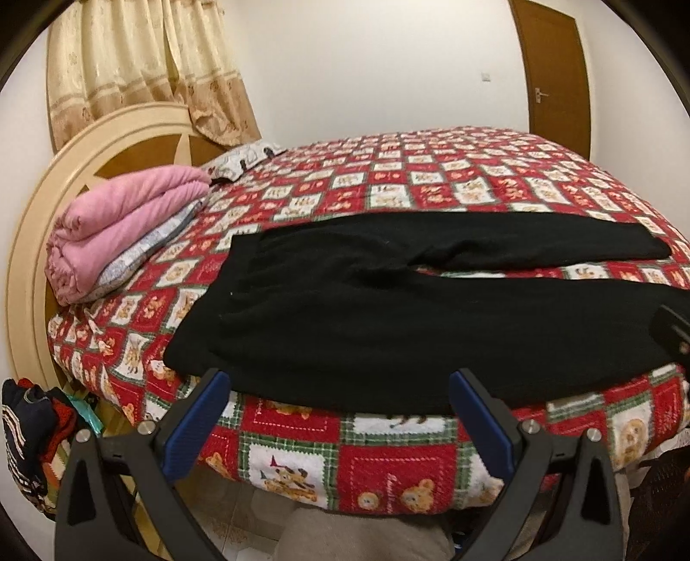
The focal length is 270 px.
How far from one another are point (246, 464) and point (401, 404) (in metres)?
0.153

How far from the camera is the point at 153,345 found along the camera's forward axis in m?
0.304

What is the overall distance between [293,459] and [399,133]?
149.0 cm

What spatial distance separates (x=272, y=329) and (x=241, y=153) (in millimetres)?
1133

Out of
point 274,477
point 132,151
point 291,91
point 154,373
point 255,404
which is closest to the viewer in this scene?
point 274,477

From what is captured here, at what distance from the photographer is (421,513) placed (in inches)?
6.06

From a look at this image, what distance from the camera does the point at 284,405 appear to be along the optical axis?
0.224m

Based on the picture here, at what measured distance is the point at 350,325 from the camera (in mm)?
256

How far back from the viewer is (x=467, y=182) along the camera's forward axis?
0.515 m

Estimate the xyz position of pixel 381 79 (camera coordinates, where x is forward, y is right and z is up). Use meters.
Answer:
(1.663, 0.377, 1.815)

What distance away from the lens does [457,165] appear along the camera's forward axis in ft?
2.019

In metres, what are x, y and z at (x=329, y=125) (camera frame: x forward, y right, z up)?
(1.979, -0.067, 1.483)

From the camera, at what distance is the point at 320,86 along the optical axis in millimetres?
1749

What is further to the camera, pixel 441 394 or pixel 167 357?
pixel 167 357

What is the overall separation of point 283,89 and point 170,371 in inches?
95.69

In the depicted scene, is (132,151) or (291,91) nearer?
(132,151)

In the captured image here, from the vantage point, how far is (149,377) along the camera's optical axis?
0.264 meters
